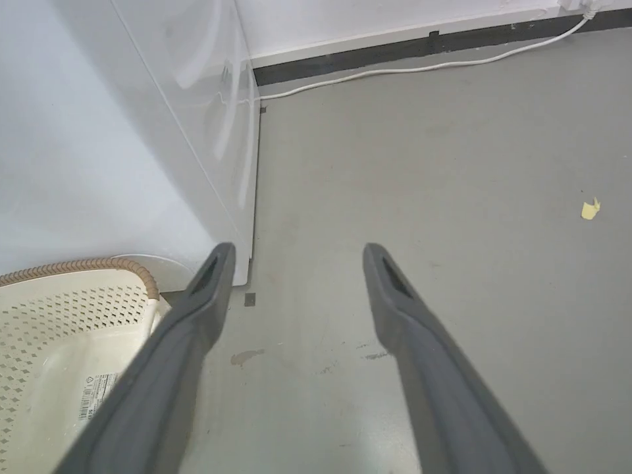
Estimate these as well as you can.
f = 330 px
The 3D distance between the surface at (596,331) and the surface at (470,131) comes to 14.3 inches.
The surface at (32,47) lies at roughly 6.5 inches from the camera.
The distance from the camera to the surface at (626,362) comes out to 14.8 inches.
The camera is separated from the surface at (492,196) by 20.4 inches.
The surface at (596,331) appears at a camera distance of 15.7 inches.
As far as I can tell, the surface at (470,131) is 23.4 inches from the camera.
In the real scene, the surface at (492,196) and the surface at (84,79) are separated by 21.0 inches, point to point.
